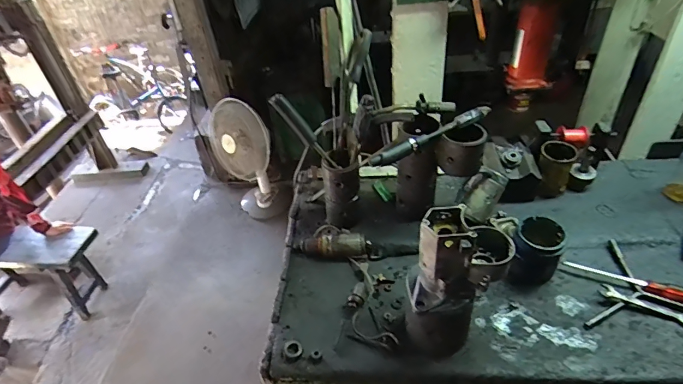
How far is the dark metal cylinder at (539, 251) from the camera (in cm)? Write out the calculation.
Endpoints: (536, 215), (536, 285)
True span ≈ 13.6 cm
Apparent span = 285 − 215 = 70 px
Focal length ≈ 410 px
Distance = focal length × true span / apparent span = 410 × 13.6 / 70 = 79.7 cm
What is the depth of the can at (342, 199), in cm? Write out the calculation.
Endpoints: (341, 168), (344, 227)
True span ≈ 13.4 cm
Apparent span = √((344 − 341)² + (227 − 168)²) = 59 px
Distance = focal length × true span / apparent span = 410 × 13.4 / 59 = 93.1 cm
